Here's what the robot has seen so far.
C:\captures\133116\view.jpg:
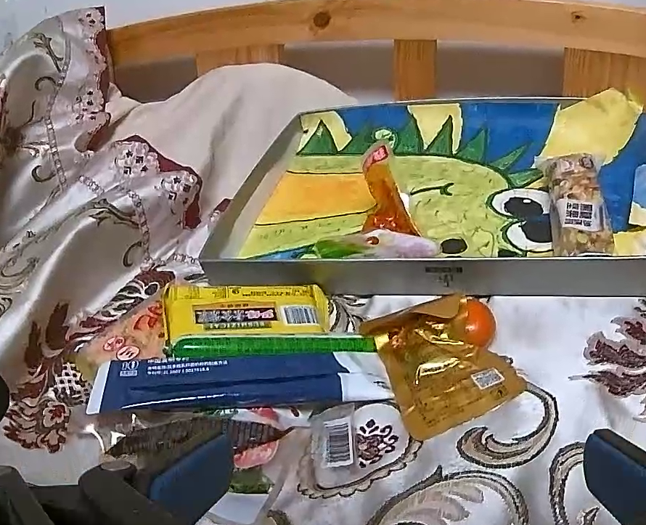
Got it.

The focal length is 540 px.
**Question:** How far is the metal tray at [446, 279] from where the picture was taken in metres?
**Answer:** 0.348m.

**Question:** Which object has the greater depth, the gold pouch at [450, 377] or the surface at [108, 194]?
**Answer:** The surface at [108, 194].

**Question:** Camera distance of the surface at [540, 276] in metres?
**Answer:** 0.325m.

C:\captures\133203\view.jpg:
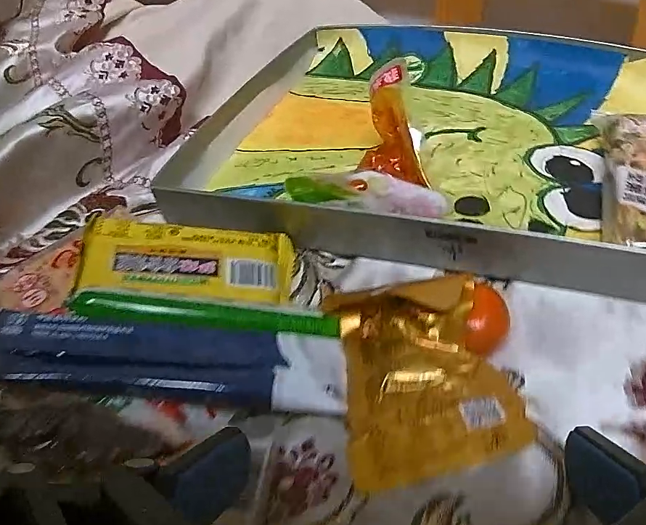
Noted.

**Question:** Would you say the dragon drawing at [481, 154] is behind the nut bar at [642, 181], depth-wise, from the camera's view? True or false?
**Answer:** True.

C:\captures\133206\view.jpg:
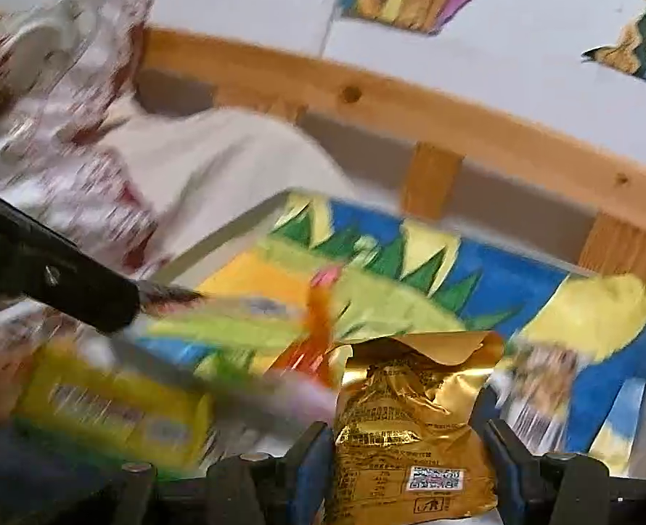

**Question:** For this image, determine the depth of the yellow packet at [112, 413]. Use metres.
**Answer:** 0.271m.

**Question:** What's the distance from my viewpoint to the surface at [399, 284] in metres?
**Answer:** 0.453m.

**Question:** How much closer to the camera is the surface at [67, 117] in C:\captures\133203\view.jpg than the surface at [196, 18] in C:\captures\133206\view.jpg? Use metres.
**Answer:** 0.354m.

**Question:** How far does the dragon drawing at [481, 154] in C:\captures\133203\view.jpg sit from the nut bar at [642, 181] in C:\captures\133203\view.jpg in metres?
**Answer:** 0.115m.

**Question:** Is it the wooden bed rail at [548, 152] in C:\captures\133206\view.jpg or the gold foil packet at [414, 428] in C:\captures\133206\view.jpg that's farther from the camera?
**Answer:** The wooden bed rail.

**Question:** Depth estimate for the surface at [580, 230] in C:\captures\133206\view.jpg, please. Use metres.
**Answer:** 0.484m.

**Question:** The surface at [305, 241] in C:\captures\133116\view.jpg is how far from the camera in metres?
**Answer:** 0.449m.

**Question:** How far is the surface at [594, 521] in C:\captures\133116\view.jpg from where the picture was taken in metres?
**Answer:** 0.171m.

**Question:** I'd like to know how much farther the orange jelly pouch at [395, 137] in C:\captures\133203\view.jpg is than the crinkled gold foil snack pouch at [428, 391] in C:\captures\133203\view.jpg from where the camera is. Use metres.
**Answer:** 0.101m.

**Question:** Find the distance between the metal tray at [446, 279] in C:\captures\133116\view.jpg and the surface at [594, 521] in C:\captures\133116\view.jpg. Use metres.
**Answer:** 0.199m.

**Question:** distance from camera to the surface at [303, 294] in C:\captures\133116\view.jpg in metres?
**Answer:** 0.366m.

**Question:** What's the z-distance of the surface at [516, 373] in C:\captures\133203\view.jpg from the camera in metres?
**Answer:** 0.209m.

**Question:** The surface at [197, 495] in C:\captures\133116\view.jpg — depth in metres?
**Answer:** 0.107m.

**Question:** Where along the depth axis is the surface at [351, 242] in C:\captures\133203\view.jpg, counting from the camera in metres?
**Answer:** 0.279m.

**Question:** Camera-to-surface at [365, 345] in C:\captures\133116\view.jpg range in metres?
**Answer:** 0.322m.

